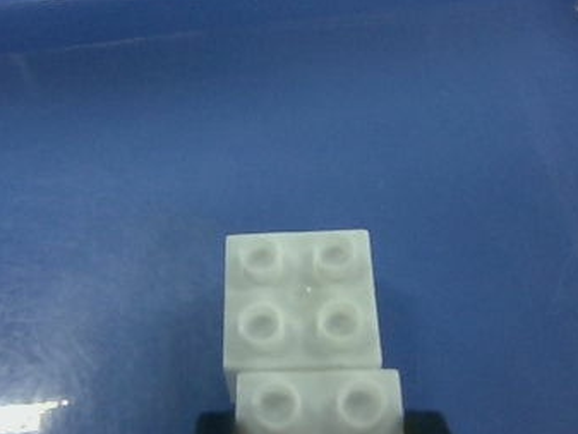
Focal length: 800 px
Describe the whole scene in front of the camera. White, studded toy building blocks sit on a smooth, slightly shiny blue surface. One shows four hollow round studs, and another piece in front of it is cut off by the bottom edge of the photo. Dark shapes flank the front piece at the bottom edge, and a bright reflection shows in the lower left.
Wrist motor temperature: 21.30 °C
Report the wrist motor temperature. 21.30 °C
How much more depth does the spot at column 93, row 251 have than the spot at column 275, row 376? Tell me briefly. Estimated 0.045 m.
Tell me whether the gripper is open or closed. It can't be told for certain, as only small dark parts that may be its fingertips show at the bottom edge, on either side of a white piece.
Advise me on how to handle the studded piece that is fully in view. Grip it squarely by two opposite flat sides, with light, even pressure so it doesn't twist or slip.
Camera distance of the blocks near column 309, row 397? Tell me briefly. I'd say 0.154 m.
